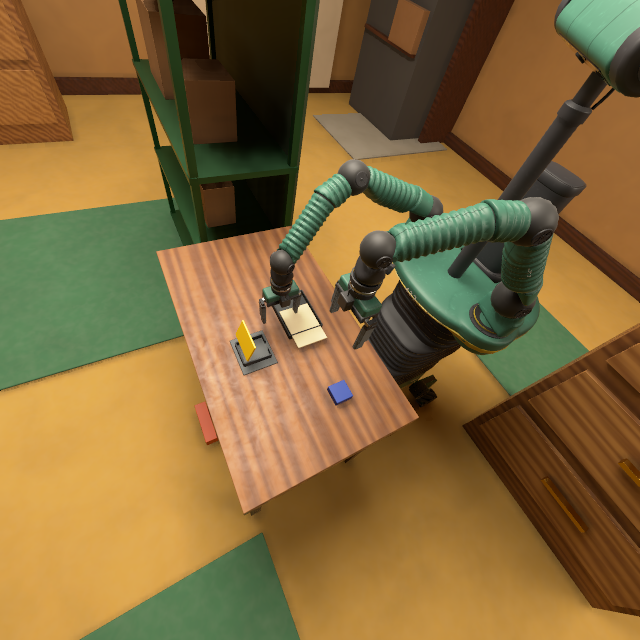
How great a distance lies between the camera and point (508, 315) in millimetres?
862

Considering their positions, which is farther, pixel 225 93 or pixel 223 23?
pixel 223 23

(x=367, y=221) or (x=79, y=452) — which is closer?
(x=79, y=452)

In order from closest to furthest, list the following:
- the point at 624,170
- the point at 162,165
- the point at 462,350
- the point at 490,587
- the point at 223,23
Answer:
1. the point at 490,587
2. the point at 223,23
3. the point at 162,165
4. the point at 462,350
5. the point at 624,170

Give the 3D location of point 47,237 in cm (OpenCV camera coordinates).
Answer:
(-179.6, -54.4, 206.8)

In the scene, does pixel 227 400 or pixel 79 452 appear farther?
pixel 79 452

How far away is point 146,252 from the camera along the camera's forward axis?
84.25 inches

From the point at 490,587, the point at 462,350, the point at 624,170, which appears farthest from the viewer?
the point at 624,170

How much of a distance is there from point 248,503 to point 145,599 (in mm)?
846

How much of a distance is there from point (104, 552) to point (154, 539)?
18.1cm

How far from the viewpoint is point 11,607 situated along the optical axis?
1.12m

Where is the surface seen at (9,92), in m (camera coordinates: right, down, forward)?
(-2.307, -1.690, 2.331)

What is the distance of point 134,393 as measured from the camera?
161.6cm

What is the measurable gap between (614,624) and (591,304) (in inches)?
86.80

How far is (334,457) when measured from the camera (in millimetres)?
917

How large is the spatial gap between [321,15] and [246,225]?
3.46 m

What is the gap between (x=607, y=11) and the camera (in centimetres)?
53.4

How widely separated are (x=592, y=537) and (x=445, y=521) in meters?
0.57

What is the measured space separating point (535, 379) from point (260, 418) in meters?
1.99

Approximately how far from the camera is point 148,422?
154.9 cm

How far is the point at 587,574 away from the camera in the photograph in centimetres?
139.8

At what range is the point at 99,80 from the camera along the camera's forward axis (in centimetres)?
317.0

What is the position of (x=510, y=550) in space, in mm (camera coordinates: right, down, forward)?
(912, 1104, 1502)
